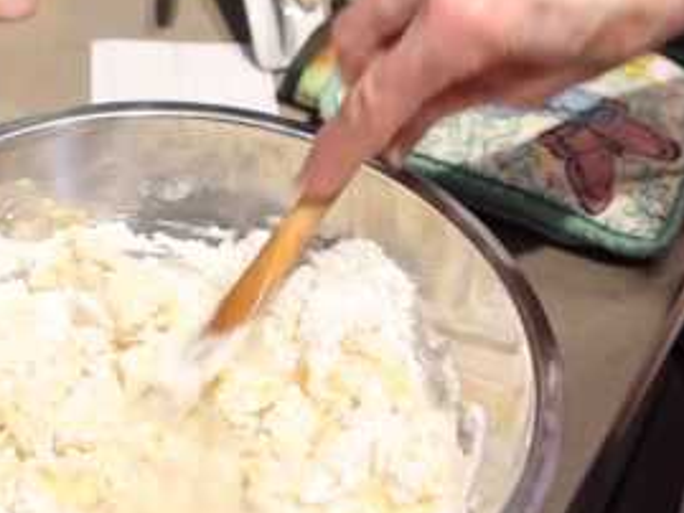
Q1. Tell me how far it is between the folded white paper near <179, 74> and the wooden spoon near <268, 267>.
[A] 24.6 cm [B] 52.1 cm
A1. A

